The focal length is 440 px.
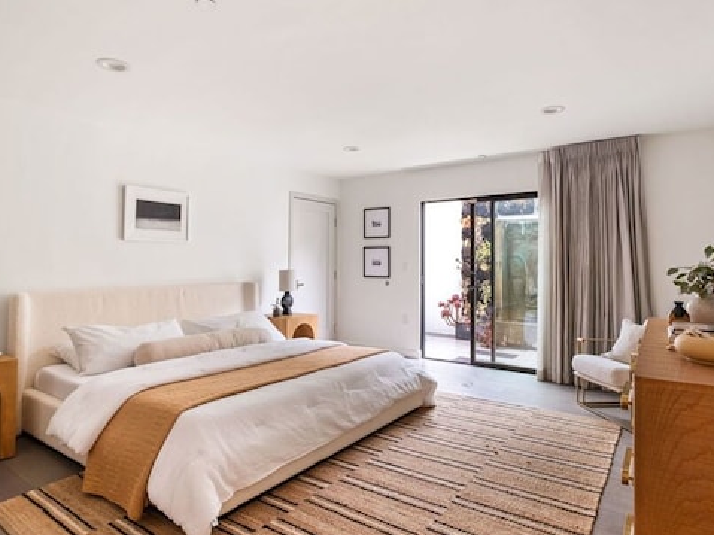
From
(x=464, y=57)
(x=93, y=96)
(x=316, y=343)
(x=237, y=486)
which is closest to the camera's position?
(x=237, y=486)

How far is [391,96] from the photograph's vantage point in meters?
3.36

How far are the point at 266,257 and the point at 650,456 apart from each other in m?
4.87

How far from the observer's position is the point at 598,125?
4.08 m

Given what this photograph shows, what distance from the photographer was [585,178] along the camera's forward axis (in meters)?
4.66

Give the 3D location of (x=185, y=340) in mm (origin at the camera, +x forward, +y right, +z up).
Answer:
(3587, -1369, -582)

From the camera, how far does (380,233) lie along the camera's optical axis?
6.36 metres

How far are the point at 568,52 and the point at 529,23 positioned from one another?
487 mm

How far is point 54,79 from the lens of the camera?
10.1ft

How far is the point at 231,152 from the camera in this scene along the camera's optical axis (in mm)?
5119

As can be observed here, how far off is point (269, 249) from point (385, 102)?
8.91ft

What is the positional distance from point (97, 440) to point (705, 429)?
2.76 meters

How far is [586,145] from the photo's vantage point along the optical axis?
4.65 meters

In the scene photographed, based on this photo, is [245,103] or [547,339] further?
[547,339]

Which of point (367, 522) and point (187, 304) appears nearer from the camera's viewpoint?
point (367, 522)

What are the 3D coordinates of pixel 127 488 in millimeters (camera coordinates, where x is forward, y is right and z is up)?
(2325, -1177, -1132)

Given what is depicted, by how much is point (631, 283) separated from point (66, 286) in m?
5.22

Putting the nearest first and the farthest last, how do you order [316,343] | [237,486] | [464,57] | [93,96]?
1. [237,486]
2. [464,57]
3. [93,96]
4. [316,343]

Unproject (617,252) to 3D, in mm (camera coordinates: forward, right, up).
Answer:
(4459, 2659, 154)

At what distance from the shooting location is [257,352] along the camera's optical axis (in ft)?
11.9

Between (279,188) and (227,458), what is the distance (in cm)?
402

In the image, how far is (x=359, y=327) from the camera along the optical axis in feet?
21.5

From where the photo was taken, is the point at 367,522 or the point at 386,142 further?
the point at 386,142
